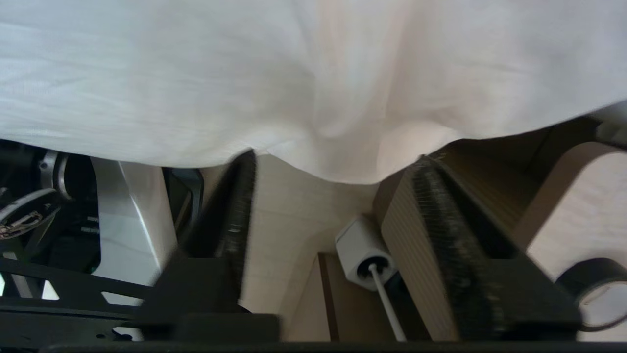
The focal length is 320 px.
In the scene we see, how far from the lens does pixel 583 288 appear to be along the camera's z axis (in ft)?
0.766

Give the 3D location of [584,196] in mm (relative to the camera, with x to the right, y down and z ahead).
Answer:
(187, 13, 217)

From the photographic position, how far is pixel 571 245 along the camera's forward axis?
0.765 feet

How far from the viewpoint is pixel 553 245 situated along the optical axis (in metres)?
0.232

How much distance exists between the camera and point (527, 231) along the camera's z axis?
0.768ft

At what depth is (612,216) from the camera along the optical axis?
22.6cm

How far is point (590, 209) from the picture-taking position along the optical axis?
0.222 m

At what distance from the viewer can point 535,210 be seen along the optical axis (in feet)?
0.763

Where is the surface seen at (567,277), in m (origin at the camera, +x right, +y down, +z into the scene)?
(0.195, 0.076, 0.242)

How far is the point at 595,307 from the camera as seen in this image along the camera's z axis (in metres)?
0.240

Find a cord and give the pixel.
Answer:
[386, 303]
